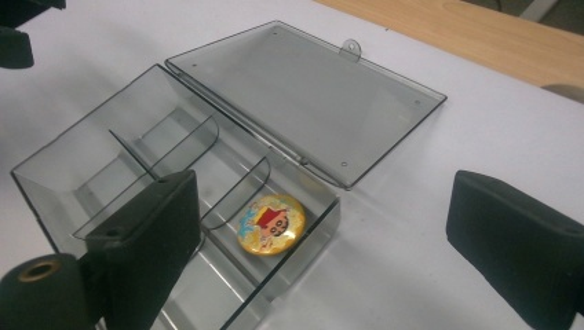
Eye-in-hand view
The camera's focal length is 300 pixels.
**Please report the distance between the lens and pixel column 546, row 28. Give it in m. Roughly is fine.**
Depth: 0.27 meters.

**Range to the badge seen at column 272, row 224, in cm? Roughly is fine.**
Estimated at 18 centimeters.

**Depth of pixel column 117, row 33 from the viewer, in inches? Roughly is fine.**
I'd estimate 14 inches.

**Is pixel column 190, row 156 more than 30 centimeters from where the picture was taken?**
no

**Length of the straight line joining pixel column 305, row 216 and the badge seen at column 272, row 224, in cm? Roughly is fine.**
Best guess: 2 centimeters.

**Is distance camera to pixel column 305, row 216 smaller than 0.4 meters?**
yes

